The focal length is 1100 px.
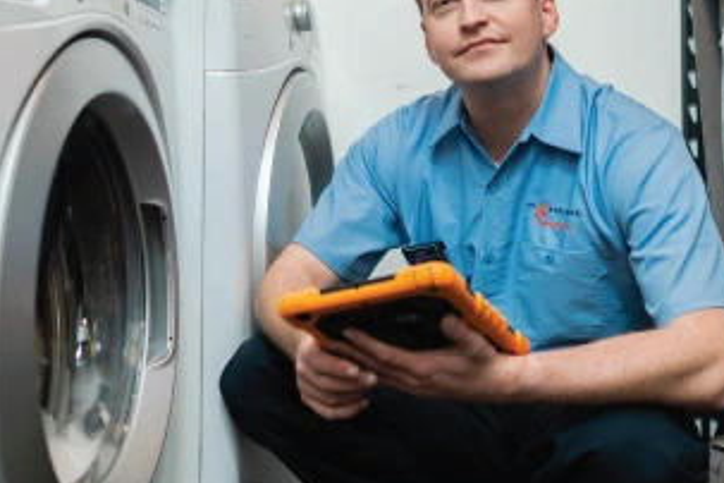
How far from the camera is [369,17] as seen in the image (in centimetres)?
203

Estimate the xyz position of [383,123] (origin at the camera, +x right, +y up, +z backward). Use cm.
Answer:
(3, 16, -155)

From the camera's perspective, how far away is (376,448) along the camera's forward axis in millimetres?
1398

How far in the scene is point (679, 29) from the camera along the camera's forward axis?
1.93 meters

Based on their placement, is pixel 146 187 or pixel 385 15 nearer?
pixel 146 187

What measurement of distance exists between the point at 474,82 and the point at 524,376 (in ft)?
1.35

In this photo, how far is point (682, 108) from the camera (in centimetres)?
193

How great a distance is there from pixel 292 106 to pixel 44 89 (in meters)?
0.70

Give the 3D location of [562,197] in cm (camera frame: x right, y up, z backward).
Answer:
(26, 6, -139)

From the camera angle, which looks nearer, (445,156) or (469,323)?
(469,323)

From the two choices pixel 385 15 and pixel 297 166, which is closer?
pixel 297 166

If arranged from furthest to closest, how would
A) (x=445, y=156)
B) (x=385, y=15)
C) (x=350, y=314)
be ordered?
(x=385, y=15) > (x=445, y=156) > (x=350, y=314)

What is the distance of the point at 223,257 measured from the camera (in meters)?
1.46

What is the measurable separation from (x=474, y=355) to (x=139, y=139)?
46 cm

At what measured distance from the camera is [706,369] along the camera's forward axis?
1.19 metres

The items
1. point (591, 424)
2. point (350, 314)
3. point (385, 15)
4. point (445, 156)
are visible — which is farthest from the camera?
point (385, 15)

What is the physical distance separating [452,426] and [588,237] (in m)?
0.29

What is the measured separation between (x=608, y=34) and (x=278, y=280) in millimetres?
871

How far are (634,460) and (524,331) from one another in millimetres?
259

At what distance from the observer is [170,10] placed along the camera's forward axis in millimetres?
1469

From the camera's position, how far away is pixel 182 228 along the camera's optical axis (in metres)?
1.45

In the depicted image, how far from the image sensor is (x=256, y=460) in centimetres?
154

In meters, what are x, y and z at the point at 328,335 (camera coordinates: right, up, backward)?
(-0.03, -0.10, -1.12)
